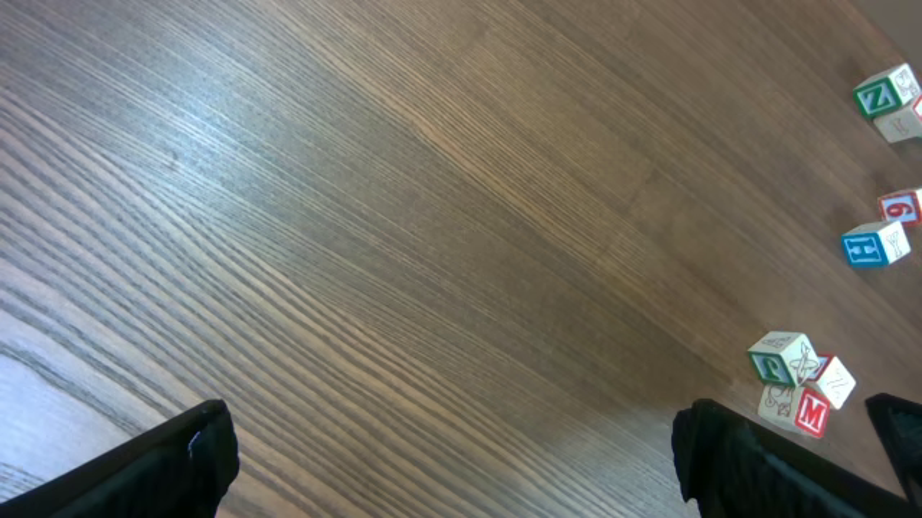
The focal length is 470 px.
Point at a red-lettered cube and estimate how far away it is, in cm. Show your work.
Pixel: (795, 407)
Opposite edges: (789, 429), (801, 387)
Span in the image = sqrt((801 - 789)^2 + (429 - 387)^2) = 44 px
Actual span: about 3.2 cm
Depth = focal length * actual span / span in the image = 470 * 3.2 / 44 = 34.2 cm
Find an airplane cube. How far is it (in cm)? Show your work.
Pixel: (875, 243)
Opposite edges: (868, 223), (882, 265)
Span in the image = sqrt((882 - 868)^2 + (265 - 223)^2) = 44 px
Actual span: about 3.8 cm
Depth = focal length * actual span / span in the image = 470 * 3.8 / 44 = 40.6 cm
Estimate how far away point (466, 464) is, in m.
0.297
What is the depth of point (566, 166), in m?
0.337
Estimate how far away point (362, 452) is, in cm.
27.9
